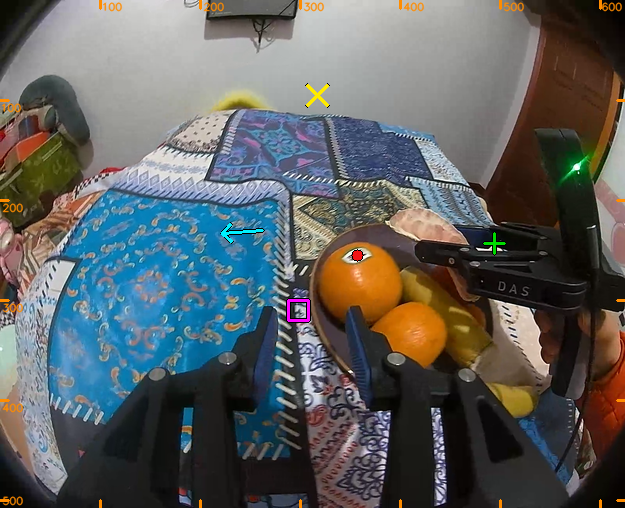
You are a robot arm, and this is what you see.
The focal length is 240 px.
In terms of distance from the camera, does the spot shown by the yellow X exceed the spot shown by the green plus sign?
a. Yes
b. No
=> a
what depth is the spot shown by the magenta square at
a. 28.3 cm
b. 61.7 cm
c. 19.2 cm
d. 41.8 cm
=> c
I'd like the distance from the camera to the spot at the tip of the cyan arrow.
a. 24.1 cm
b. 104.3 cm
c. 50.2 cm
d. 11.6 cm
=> a
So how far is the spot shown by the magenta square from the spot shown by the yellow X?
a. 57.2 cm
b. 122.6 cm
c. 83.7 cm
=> b
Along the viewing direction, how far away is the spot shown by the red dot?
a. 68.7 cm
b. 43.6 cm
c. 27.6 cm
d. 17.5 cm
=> d
